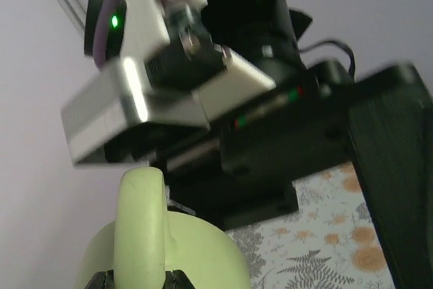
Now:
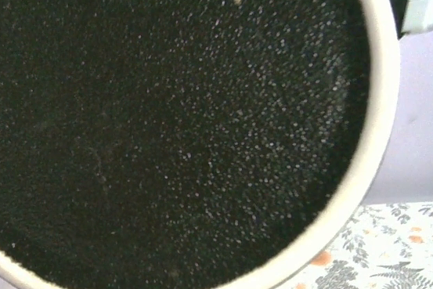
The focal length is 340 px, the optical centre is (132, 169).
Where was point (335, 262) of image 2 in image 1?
hidden
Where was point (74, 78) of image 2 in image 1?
out of view
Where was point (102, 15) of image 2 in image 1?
out of view
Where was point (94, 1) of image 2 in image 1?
out of view
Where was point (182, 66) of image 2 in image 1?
out of view
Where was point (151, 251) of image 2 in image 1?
moved
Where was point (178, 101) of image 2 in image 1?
out of view
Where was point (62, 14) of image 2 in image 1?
out of view
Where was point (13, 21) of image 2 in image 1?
out of view
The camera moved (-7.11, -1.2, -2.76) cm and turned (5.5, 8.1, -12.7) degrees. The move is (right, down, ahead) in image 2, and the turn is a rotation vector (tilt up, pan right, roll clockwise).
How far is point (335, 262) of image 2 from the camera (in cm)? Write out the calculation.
In image 1: hidden, so can't triangulate
Depth by eye ≈ 59.5 cm
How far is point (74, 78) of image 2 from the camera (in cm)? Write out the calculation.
In image 1: out of view, so can't triangulate
Depth by eye ≈ 6.7 cm
